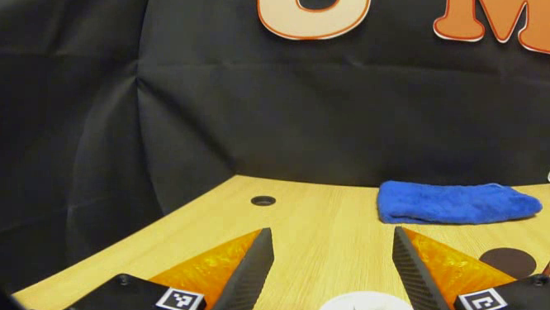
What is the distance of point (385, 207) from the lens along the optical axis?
1.549 feet

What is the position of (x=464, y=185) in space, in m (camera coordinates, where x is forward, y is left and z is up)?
(0.526, -0.456, -0.102)

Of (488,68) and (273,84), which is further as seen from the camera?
(273,84)

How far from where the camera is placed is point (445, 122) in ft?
1.602

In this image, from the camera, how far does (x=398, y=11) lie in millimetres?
434

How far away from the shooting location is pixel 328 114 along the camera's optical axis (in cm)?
59.2

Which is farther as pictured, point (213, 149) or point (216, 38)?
point (213, 149)

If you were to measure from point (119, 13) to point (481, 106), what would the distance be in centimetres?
91.1

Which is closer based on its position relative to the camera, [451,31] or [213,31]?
[451,31]

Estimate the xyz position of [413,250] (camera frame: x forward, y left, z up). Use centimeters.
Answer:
(11.3, -6.6, -5.8)

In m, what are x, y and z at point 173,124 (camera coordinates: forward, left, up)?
(0.687, 0.283, 0.086)

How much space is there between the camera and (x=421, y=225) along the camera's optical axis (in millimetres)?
429

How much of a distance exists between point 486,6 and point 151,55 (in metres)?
0.841

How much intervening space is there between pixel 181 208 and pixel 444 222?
0.529 metres

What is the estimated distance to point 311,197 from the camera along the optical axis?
605 millimetres

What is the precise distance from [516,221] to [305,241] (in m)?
0.422

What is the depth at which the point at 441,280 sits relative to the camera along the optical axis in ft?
0.272

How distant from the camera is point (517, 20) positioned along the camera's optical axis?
307 millimetres

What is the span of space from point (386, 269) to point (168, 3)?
0.843m

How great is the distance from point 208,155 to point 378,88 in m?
0.476

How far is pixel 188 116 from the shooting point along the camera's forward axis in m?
0.677
